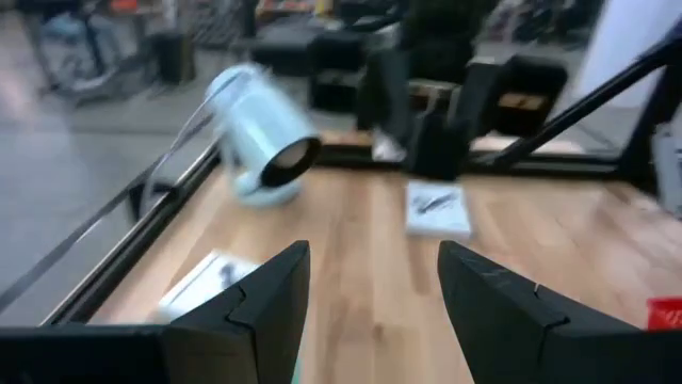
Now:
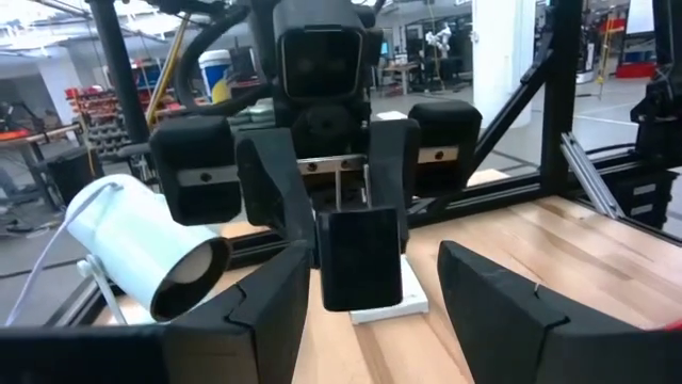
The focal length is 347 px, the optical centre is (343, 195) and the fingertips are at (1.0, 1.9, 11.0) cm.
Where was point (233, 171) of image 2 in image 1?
[357, 78]
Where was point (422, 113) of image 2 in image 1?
[518, 63]
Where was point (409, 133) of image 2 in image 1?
[499, 78]
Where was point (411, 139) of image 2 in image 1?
[499, 83]
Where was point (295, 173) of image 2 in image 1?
[403, 89]
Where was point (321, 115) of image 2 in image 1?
[436, 47]
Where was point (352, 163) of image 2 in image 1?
[446, 93]
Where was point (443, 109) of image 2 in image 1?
[539, 63]
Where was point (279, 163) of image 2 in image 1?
[394, 79]
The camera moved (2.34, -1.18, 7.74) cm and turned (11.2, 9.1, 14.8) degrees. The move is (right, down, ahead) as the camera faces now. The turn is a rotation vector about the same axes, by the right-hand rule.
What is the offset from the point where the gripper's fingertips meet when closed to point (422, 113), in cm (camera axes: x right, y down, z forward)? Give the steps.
Match in image 1: (518, 63)
Lens distortion: too large to triangulate
Depth ≈ 20.4 cm
Right of the camera = (x - centre x) × depth / focal length = (422 - 343) × 20.4 / 347 = 4.6 cm
Down from the camera = (y - centre y) × depth / focal length = (113 - 195) × 20.4 / 347 = -4.8 cm
Offset = (right, down, depth) - fingertips = (4.6, -4.8, 20.4) - (1.0, 1.9, 11.0) = (3.6, -6.7, 9.4) cm
Is that point where the fingertips would close? no
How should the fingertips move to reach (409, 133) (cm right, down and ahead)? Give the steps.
Match in image 1: (499, 78)
Lens distortion: too large to triangulate
Depth ≈ 18.9 cm
Right of the camera = (x - centre x) × depth / focal length = (409 - 343) × 18.9 / 347 = 3.6 cm
Down from the camera = (y - centre y) × depth / focal length = (133 - 195) × 18.9 / 347 = -3.4 cm
Offset = (right, down, depth) - fingertips = (3.6, -3.4, 18.9) - (1.0, 1.9, 11.0) = (2.6, -5.3, 7.9) cm
Is that point where the fingertips would close? no
